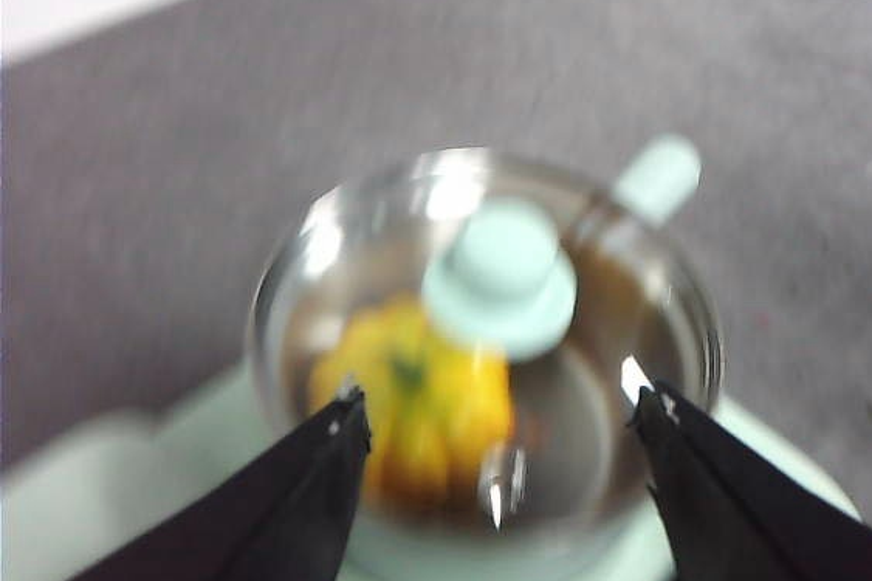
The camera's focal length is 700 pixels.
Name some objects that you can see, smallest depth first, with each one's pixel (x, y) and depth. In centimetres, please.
light green lid: [507, 282]; 20.2 cm
yellow orange object: [436, 406]; 24.8 cm

